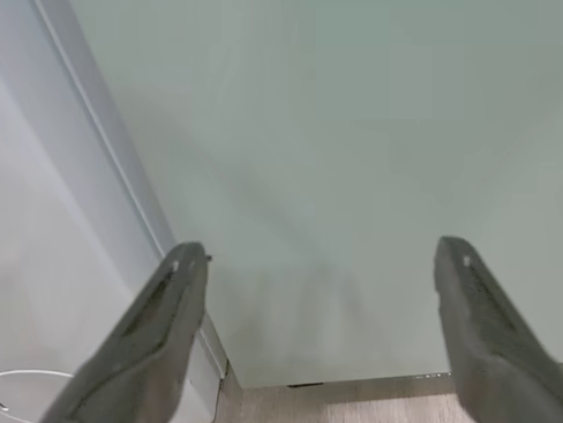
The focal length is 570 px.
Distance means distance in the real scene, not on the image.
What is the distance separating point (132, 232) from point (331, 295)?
0.125m

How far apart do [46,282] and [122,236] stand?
0.191 feet

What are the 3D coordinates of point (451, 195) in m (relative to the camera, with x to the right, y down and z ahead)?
(0.087, -0.007, 0.287)

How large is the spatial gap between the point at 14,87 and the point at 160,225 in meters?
0.109

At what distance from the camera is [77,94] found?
0.846ft

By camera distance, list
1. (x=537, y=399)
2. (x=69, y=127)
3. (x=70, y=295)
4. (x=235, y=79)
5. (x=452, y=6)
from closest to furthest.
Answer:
1. (x=537, y=399)
2. (x=452, y=6)
3. (x=235, y=79)
4. (x=69, y=127)
5. (x=70, y=295)

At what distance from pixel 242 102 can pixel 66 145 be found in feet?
0.292

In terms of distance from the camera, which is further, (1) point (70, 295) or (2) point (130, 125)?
(1) point (70, 295)

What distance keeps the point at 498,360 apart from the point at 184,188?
22.3 cm

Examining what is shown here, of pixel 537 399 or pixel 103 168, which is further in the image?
pixel 103 168

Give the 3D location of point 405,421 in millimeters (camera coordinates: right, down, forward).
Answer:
(108, 183, 501)

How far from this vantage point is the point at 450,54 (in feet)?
0.738

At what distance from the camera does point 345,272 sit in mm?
337

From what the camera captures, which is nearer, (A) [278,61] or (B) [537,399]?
(B) [537,399]

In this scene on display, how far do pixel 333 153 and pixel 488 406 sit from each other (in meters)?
0.194

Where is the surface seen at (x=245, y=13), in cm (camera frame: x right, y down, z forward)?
(-1.4, -7.6, 21.3)

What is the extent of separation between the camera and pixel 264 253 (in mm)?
324

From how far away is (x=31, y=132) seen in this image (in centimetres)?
25.5

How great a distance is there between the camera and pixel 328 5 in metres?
0.210

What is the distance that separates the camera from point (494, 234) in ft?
1.016

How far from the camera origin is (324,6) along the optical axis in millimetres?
210

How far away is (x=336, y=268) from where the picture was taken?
0.333 metres

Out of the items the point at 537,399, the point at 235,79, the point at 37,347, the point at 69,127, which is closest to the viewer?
the point at 537,399
